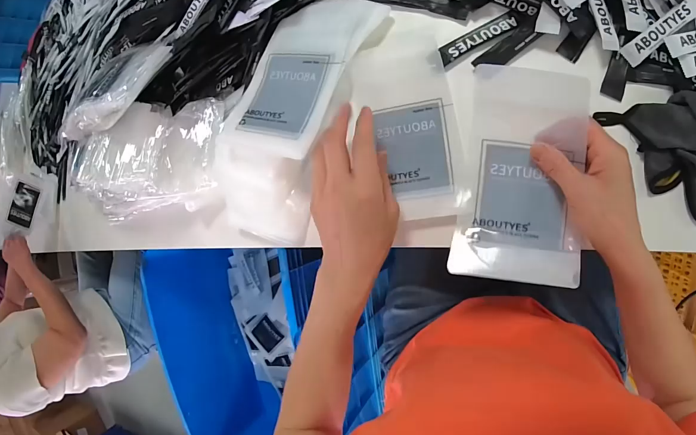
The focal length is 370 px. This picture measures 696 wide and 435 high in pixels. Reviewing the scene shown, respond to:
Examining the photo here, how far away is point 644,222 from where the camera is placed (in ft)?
0.95

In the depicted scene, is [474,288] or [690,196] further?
[474,288]

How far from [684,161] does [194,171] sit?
1.896 ft

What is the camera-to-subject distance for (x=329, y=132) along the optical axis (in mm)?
347

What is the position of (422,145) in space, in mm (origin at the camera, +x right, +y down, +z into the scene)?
(77, -78, 381)

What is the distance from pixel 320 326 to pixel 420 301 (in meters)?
0.21

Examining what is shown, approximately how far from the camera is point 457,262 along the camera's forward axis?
31.7 centimetres

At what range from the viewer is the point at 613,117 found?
0.973 ft

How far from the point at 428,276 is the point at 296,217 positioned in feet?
0.71

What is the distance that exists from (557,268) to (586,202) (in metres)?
0.07

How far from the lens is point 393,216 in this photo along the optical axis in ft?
1.13

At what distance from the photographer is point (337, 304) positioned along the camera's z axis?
34.6 centimetres

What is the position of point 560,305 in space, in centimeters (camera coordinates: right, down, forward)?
(26.8, 11.0, 40.0)

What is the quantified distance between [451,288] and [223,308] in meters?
0.72

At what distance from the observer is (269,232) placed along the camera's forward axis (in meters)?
0.46

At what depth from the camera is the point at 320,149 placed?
1.130ft

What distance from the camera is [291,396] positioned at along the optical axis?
0.36m

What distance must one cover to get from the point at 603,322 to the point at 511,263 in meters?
0.21

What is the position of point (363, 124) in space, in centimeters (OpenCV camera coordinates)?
(1.3, -9.1, 35.0)
